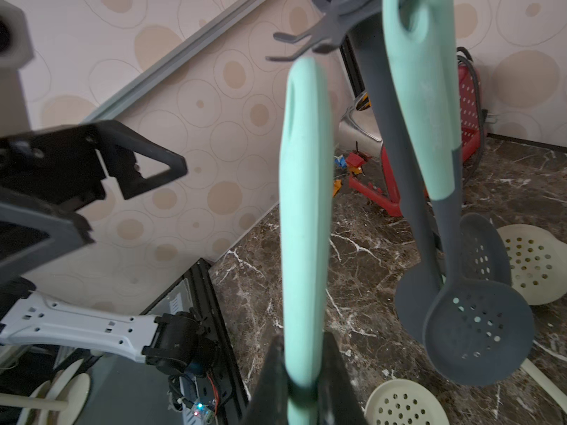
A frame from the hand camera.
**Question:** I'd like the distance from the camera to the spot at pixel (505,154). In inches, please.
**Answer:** 17.5 in

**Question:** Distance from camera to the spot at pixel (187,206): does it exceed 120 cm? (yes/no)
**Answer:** no

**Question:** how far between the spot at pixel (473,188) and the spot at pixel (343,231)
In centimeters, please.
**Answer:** 27.1 cm

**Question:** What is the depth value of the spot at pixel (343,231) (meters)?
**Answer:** 0.547 m

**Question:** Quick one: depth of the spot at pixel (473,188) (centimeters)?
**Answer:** 43.8 cm

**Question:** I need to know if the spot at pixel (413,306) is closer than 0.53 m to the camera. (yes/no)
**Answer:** yes

